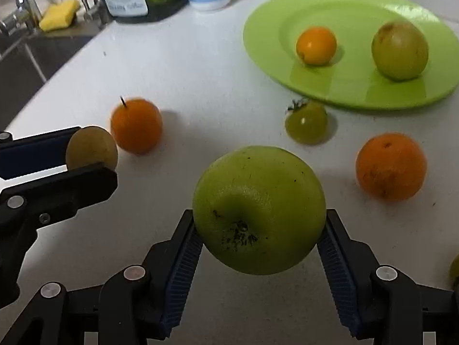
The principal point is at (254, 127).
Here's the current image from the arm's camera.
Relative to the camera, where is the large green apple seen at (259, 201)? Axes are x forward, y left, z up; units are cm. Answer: [9.1, 0.0, -2.0]
